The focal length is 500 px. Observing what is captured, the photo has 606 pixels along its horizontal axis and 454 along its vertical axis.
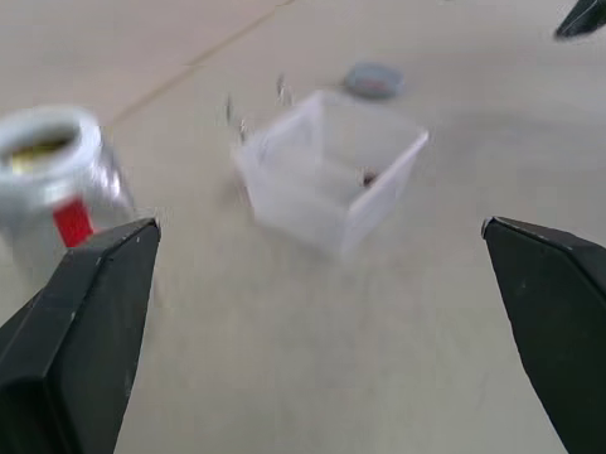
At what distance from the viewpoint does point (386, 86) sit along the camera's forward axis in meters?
0.385

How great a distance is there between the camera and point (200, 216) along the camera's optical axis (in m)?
0.288

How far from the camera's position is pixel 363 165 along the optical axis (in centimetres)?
30.6

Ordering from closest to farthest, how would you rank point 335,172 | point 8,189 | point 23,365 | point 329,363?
point 23,365
point 8,189
point 329,363
point 335,172

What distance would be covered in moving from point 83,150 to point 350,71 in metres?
0.268

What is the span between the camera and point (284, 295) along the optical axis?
9.82 inches

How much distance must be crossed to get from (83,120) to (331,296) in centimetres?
14.0

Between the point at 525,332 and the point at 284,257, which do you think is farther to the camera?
the point at 284,257

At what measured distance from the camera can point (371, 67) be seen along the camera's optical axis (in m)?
0.407

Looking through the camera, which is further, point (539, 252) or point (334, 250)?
point (334, 250)

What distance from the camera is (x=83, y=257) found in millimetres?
75

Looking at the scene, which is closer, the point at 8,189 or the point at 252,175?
the point at 8,189

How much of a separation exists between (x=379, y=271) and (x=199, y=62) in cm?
27.1

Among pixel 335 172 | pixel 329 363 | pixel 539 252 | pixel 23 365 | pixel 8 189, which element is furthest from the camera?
pixel 335 172

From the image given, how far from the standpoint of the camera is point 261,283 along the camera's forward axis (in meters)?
0.255

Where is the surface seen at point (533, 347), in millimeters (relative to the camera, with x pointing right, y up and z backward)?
(39, -20, -87)

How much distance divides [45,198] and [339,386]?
13.9 cm

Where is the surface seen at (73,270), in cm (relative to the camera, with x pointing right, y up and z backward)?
(-3.4, -0.6, -7.1)

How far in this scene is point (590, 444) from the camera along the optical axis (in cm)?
7.3

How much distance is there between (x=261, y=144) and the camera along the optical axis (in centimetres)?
27.9

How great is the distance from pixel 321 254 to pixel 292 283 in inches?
0.99

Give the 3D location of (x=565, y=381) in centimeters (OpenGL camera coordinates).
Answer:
(4.0, -2.3, -7.8)

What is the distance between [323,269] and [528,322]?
17.6 cm
